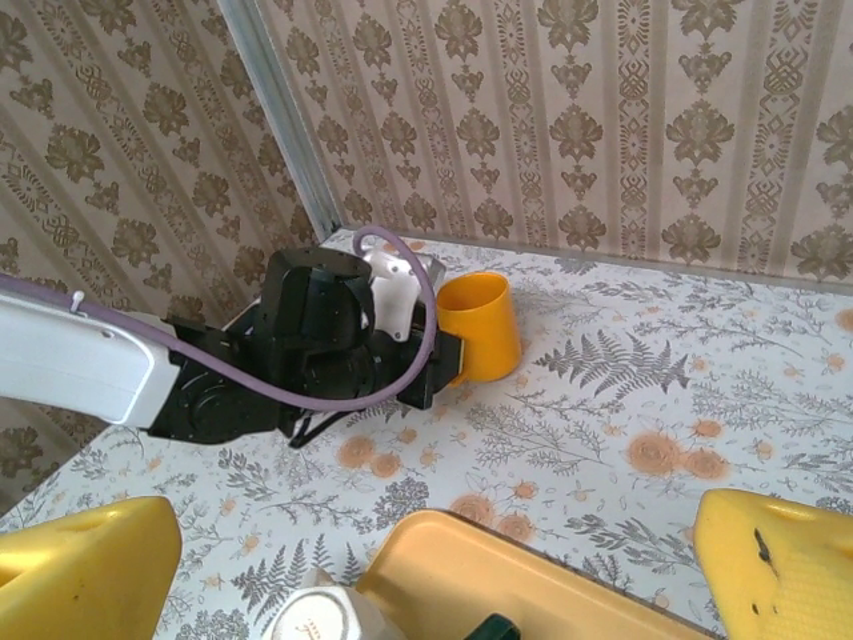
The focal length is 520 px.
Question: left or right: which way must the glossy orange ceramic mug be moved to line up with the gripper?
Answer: Left

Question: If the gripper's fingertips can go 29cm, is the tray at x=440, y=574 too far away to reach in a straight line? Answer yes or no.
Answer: Yes

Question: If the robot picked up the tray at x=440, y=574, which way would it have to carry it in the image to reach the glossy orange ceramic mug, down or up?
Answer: Up

